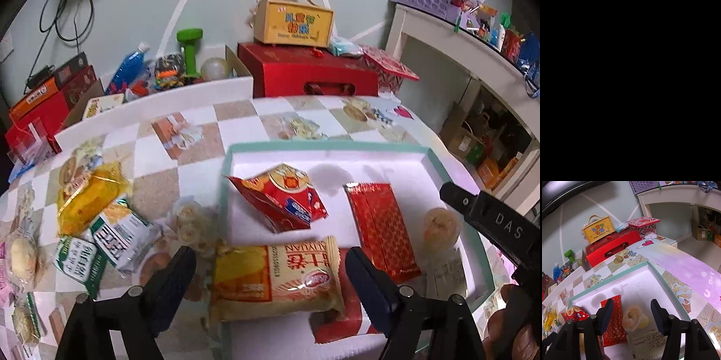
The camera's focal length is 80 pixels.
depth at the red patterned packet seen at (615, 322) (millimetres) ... 151
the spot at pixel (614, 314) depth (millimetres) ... 166
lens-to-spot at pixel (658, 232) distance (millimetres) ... 899
